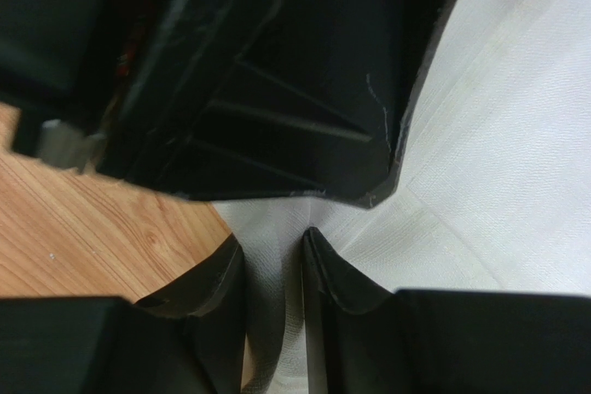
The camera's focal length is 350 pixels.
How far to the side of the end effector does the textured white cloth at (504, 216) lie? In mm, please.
Lining my fingers up with the textured white cloth at (504, 216) takes a sideways move of 108 mm to the right.

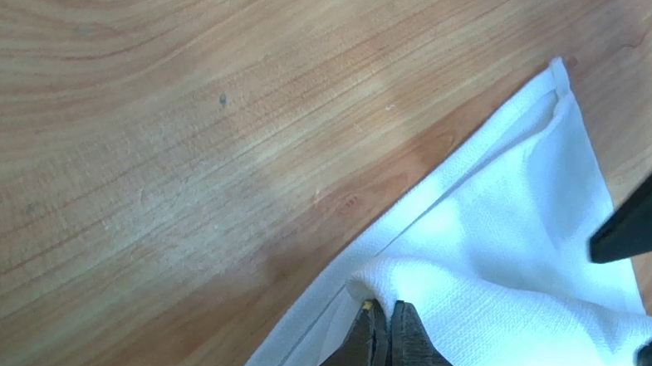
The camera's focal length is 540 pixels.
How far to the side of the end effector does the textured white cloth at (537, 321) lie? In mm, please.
Lining my fingers up with the textured white cloth at (537, 321) takes a sideways move of 50 mm to the right.

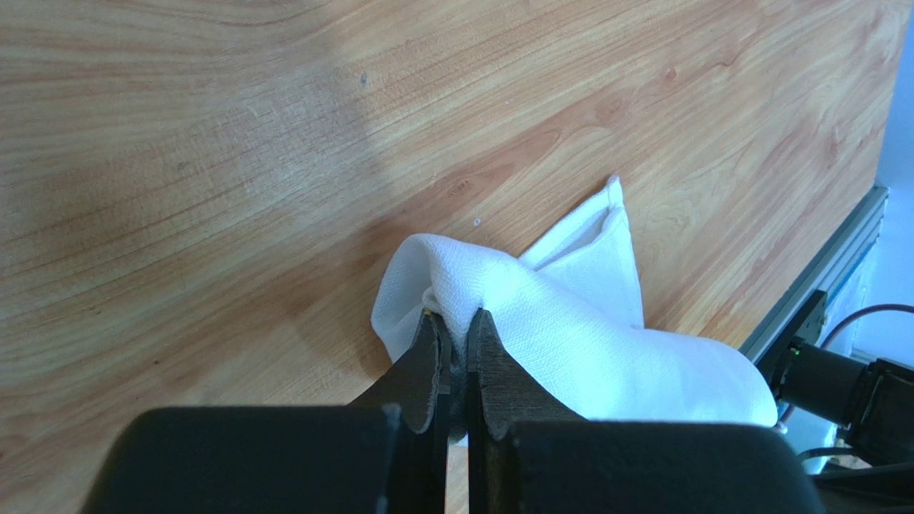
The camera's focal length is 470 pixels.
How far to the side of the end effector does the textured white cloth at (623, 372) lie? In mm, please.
Lining my fingers up with the textured white cloth at (623, 372) takes a sideways move of 66 mm to the right.

